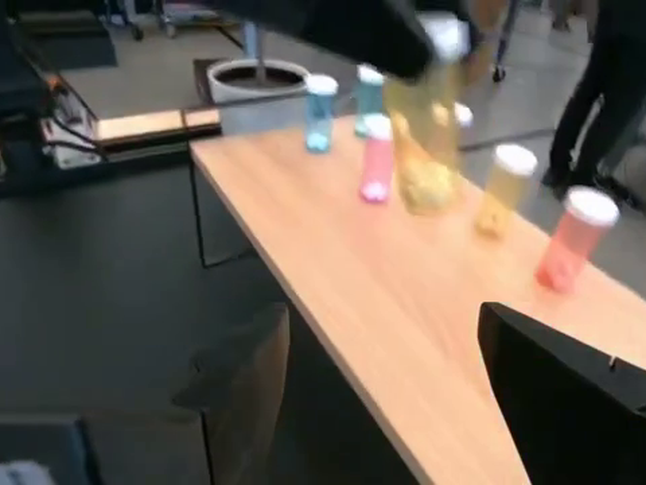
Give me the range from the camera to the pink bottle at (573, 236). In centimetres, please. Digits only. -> 25.1
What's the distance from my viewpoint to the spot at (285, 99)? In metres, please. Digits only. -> 0.540
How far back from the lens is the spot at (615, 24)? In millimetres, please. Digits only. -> 1811
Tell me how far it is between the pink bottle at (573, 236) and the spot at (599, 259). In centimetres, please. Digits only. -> 195.1
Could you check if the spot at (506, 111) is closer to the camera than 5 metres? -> yes
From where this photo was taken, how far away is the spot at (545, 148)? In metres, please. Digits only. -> 2.663
